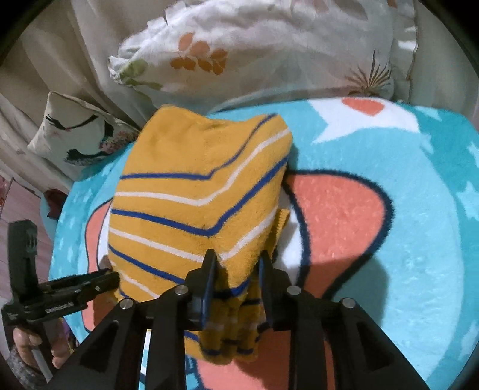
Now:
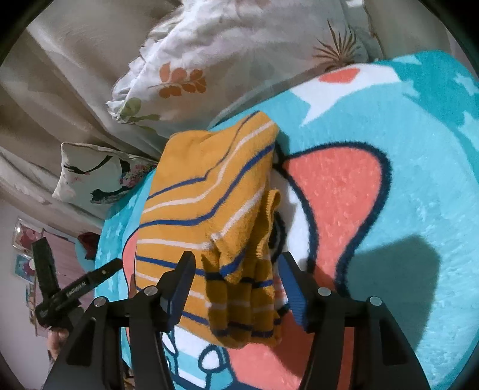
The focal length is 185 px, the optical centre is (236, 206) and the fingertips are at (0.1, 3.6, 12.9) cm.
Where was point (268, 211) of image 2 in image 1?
[278, 233]
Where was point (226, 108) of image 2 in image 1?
[237, 98]
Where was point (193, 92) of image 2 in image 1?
[208, 71]
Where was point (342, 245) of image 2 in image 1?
[331, 277]
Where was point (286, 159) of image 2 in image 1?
[291, 173]
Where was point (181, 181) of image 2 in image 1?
[176, 172]
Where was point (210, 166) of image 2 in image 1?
[216, 164]
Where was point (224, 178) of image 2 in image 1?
[236, 184]
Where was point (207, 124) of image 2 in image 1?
[210, 108]
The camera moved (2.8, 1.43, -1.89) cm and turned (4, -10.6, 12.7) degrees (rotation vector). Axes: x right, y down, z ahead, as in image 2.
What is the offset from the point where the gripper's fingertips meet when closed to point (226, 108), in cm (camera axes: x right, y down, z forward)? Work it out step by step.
In image 1: (237, 98)
Lens distortion: too large to triangulate
Depth: about 27.2 cm
Right of the camera: about -1.6 cm
Down from the camera: about -16.0 cm
Offset = (right, down, depth) - fingertips = (-1.6, -16.0, 27.2) - (0.1, 3.6, 12.9) = (-1.7, -19.6, 14.3) cm
Is that point where the fingertips would close? no
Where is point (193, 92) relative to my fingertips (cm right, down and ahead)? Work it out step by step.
In image 1: (208, 71)
Lens distortion: too large to triangulate
Depth: about 23.8 cm
Right of the camera: about -6.5 cm
Down from the camera: about -17.4 cm
Offset = (right, down, depth) - fingertips = (-6.5, -17.4, 23.8) - (0.1, 3.6, 12.9) = (-6.6, -21.0, 10.9) cm
Is that point where the fingertips would close? no
